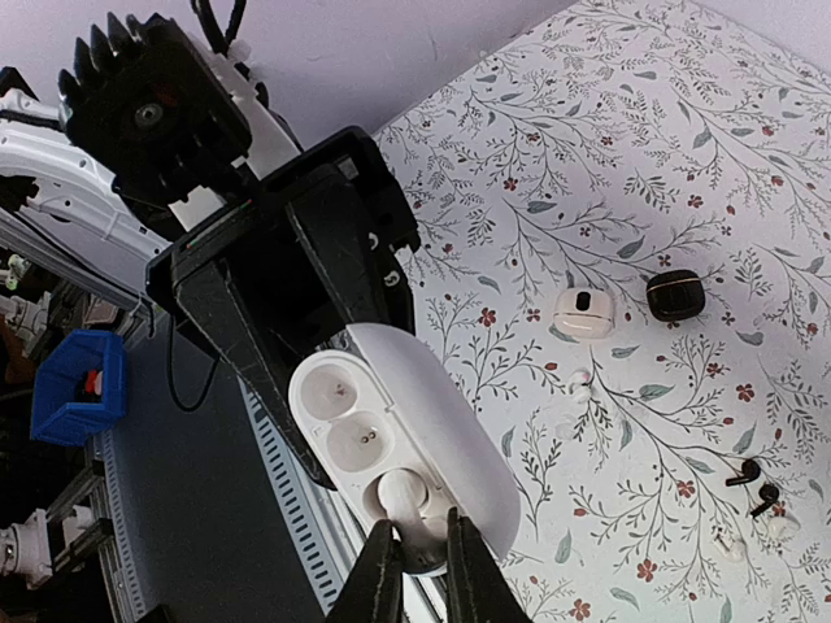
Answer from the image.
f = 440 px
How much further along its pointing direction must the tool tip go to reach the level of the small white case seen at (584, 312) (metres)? 0.270 metres.
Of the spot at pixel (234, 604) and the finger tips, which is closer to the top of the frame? The finger tips are nearer the top of the frame than the spot at pixel (234, 604).
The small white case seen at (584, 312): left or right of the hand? Pretty sure it's right.
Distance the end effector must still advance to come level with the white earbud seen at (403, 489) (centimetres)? Around 0.8 centimetres to go.
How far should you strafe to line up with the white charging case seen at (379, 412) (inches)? Something like 0.4 inches to the left.
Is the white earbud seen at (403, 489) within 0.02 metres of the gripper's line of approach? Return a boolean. True
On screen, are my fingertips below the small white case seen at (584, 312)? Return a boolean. True.
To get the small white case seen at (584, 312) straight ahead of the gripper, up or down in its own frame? It's down in the gripper's frame.
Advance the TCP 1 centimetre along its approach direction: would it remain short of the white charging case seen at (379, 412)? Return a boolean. True
